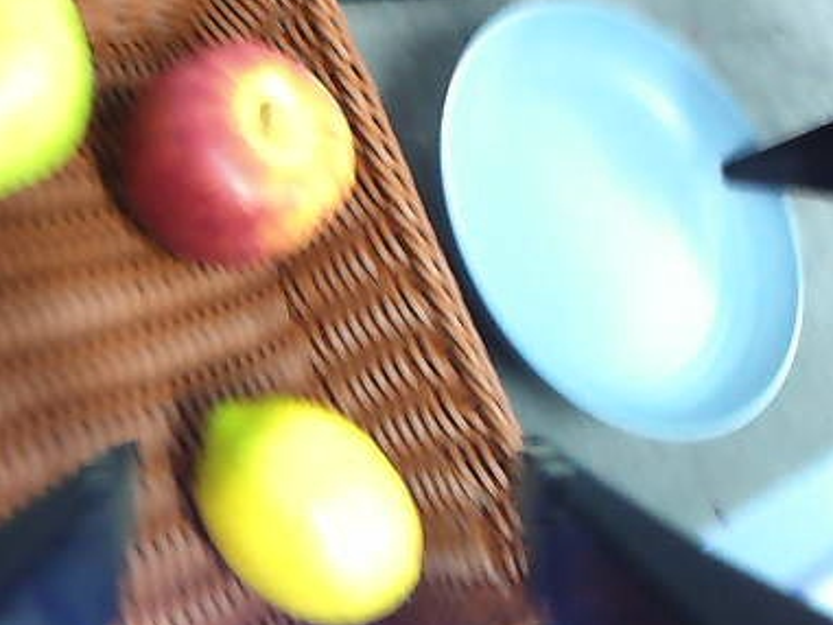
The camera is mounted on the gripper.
Q1. Is the plate near (622, 217) or the lemon near (307, 512) the nearer one?
A1. the lemon

Q2. Tell me how wide the lemon near (307, 512) is.
A2. 8.1 centimetres

Q3. What is the depth value of the basket near (7, 383)?
A3. 31.2 centimetres

